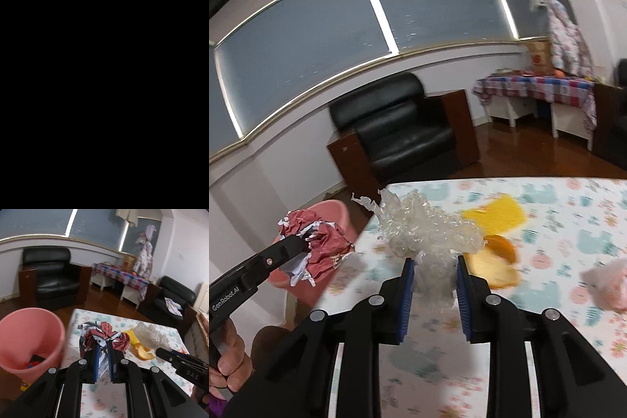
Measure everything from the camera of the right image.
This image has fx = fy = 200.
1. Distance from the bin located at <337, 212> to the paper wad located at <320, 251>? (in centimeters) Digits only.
26.4
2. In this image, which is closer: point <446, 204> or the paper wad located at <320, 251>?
paper wad located at <320, 251>
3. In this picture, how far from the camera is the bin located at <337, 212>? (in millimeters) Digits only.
403
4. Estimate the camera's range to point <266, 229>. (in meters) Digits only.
1.245
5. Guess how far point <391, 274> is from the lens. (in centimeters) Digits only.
25.2
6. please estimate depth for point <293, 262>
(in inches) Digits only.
6.2
